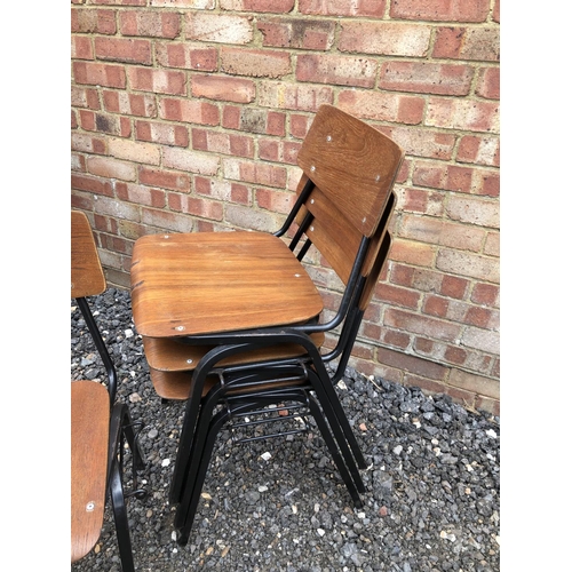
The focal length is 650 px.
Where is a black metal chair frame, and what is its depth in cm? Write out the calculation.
Pixel: (293, 336)
Edges: (172, 501), (394, 197)
Span in the image = sqrt((394 - 172)^2 + (501 - 197)^2) = 376 px
Actual span: about 70.3 cm
Depth = focal length * actual span / span in the image = 650 * 70.3 / 376 = 121.5 cm
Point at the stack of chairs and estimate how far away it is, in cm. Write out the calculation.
Pixel: (268, 304)
Edges: (179, 541), (367, 126)
Span in the image = sqrt((367 - 179)^2 + (541 - 126)^2) = 456 px
Actual span: about 87.6 cm
Depth = focal length * actual span / span in the image = 650 * 87.6 / 456 = 124.9 cm
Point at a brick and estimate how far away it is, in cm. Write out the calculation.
Pixel: (426, 78)
Edges: (380, 76), (471, 80)
Span in the image = sqrt((471 - 380)^2 + (80 - 76)^2) = 91 px
Actual span: about 20.3 cm
Depth = focal length * actual span / span in the image = 650 * 20.3 / 91 = 145.0 cm
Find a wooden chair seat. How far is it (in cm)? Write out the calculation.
Pixel: (216, 284)
Edges: (132, 284), (315, 286)
Span in the image = sqrt((315 - 132)^2 + (286 - 284)^2) = 183 px
Actual span: about 36.5 cm
Depth = focal length * actual span / span in the image = 650 * 36.5 / 183 = 129.6 cm
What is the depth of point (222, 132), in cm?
174.2
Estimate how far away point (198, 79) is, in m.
1.702
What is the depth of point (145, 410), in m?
1.705
